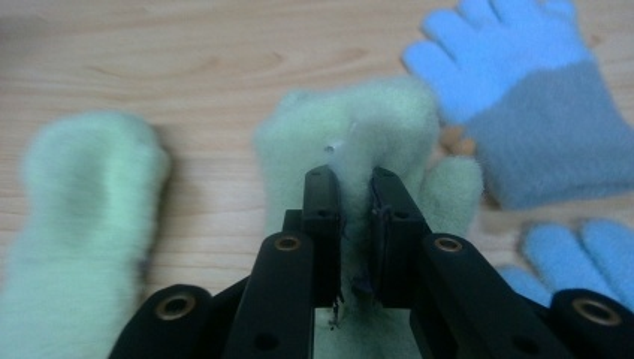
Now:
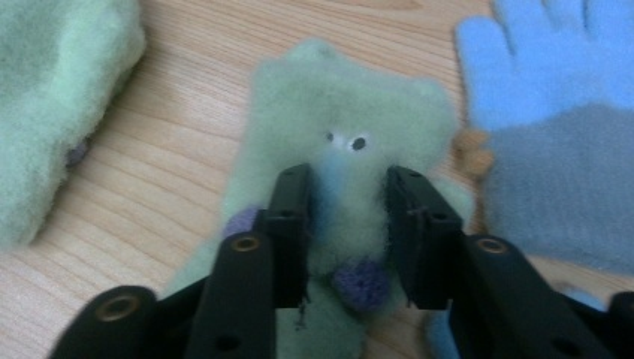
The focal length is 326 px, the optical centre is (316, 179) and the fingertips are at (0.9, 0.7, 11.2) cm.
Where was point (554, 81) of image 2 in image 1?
[494, 67]
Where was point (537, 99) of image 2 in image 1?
[488, 85]
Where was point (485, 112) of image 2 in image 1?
[453, 111]
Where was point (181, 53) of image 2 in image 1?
[196, 156]
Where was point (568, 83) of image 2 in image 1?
[505, 63]
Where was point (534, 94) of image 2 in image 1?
[484, 82]
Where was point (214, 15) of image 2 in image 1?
[211, 119]
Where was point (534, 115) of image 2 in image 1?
[491, 98]
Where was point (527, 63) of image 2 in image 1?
[468, 62]
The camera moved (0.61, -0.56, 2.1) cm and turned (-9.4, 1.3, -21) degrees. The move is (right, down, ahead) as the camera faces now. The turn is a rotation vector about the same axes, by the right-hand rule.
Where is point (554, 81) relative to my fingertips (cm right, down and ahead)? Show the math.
In image 1: (494, 67)
Lens distortion: small
Without the rotation = (494, 67) rotated by (9.4, -1.3, 21) degrees = (533, 82)
Parallax in x = 533 - 554 = -21 px
Pixels from centre = 533 - 316 = 217 px
Depth = (focal length * move right - pixels from centre * move ahead) / parallax = (326 * 0.61 - 217 * 2.1) / (-21) = (198.86 - 455.7) / (-21) = -256.84 / (-21) = 12.2 cm
Right of the camera = (x - centre x) * depth / focal length = (554 - 316) * 12.2 / 326 = 8.9 cm
Down from the camera = (y - centre y) * depth / focal length = (81 - 179) * 12.2 / 326 = -3.7 cm
Offset = (right, down, depth) - fingertips = (8.9, -3.7, 12.2) - (0.9, 0.7, 11.2) = (8.0, -4.4, 1.0) cm
If I closed now, would that point be between the fingertips? no
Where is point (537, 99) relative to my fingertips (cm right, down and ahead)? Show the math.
In image 1: (488, 85)
Lens distortion: small
Without the rotation = (488, 85) rotated by (9.4, -1.3, 21) degrees = (519, 98)
Parallax in x = 519 - 537 = -18 px
Pixels from centre = 519 - 316 = 203 px
Depth = (focal length * move right - pixels from centre * move ahead) / parallax = (326 * 0.61 - 203 * 2.1) / (-18) = (198.86 - 426.3) / (-18) = -227.44 / (-18) = 12.6 cm
Right of the camera = (x - centre x) * depth / focal length = (537 - 316) * 12.6 / 326 = 8.5 cm
Down from the camera = (y - centre y) * depth / focal length = (99 - 179) * 12.6 / 326 = -3.1 cm
Offset = (right, down, depth) - fingertips = (8.5, -3.1, 12.6) - (0.9, 0.7, 11.2) = (7.6, -3.8, 1.4) cm
If I closed now, would that point be between the fingertips? no
